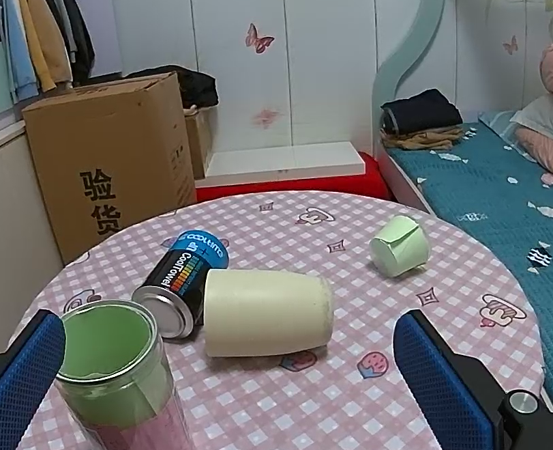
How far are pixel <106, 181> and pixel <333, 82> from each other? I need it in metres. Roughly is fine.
1.1 metres
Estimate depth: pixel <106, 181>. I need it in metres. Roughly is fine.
1.2 metres
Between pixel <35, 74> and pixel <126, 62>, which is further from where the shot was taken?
Pixel <126, 62>
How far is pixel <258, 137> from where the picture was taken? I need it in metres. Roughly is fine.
1.9 metres
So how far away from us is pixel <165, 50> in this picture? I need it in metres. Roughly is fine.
1.7 metres
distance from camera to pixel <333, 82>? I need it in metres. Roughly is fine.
1.8 metres
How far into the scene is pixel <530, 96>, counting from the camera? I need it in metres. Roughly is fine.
1.8 metres
